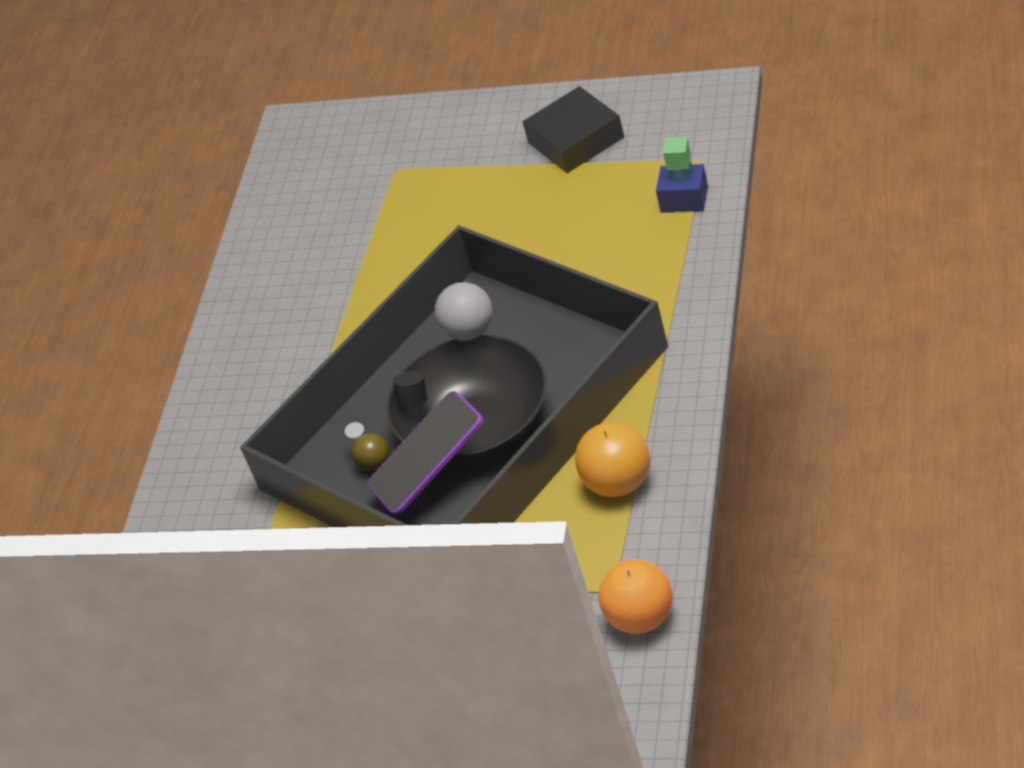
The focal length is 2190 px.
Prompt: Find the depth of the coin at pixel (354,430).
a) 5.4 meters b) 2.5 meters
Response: b

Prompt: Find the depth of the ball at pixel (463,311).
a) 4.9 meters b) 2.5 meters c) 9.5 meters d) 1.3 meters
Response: b

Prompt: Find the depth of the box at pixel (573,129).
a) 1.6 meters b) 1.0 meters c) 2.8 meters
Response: c

